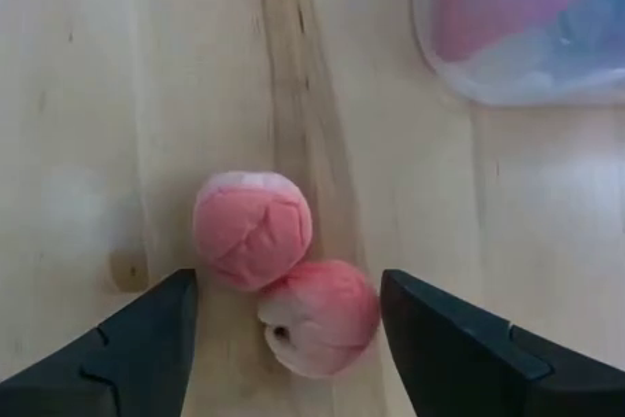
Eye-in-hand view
Lateral shift needed to align the end effector with the small pink fruit @ x=320, y=305?
=> right: 0.2 cm
How far back from the lens is the small pink fruit @ x=320, y=305?
(A) 5.5 cm
(B) 3.1 cm
(C) 9.7 cm
=> (C)
